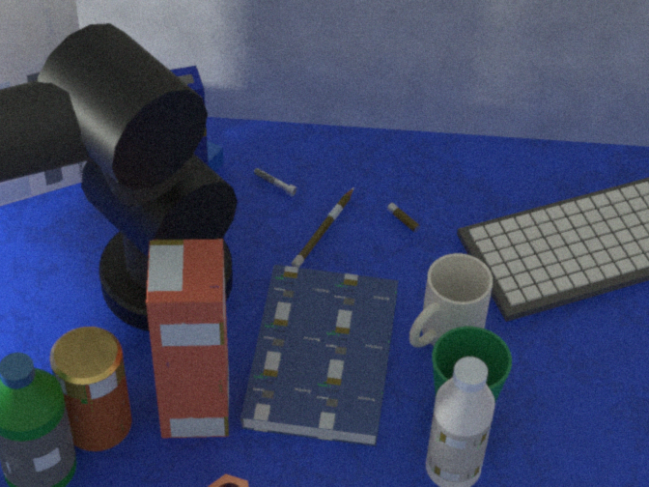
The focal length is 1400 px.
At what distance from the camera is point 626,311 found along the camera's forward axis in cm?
149.9

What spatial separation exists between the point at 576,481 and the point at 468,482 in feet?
0.35

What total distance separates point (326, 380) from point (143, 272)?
21.9cm

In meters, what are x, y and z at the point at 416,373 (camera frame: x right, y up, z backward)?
(0.095, -0.134, -1.439)

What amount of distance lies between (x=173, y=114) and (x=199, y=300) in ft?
0.55

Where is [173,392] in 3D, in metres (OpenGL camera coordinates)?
(-0.142, -0.140, -1.322)

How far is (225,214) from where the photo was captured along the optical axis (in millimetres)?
1397

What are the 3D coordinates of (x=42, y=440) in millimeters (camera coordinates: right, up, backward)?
(-254, -177, -1267)

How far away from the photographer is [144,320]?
1447mm

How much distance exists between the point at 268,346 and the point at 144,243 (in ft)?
0.58

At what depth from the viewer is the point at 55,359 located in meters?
1.29

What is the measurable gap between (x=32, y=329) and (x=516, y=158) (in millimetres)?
590

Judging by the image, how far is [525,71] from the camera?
182.1cm

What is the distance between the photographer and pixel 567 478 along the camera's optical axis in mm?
1362

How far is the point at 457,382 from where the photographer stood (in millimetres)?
1244

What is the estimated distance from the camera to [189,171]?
1.35m

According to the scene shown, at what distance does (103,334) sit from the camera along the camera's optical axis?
1.31 meters
